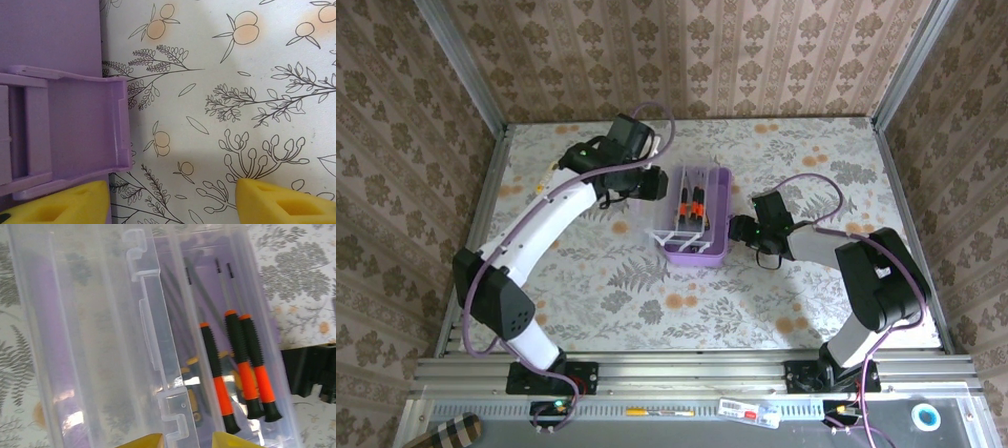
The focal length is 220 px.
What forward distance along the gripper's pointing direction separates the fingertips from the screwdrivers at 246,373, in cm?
About 14.8 cm

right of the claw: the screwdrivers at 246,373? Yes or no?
Yes

